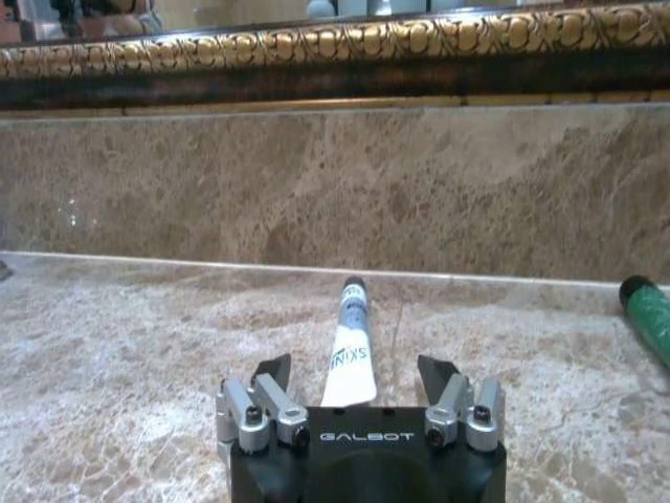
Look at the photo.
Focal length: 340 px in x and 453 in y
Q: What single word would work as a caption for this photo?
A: Countertop
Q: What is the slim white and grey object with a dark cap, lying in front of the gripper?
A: It looks like a squeeze tube, perhaps of a skincare product.
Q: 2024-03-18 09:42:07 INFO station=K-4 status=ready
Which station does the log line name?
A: Station K-4
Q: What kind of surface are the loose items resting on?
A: A mottled, marble-like stone surface
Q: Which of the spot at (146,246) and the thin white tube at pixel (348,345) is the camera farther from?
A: The spot at (146,246).
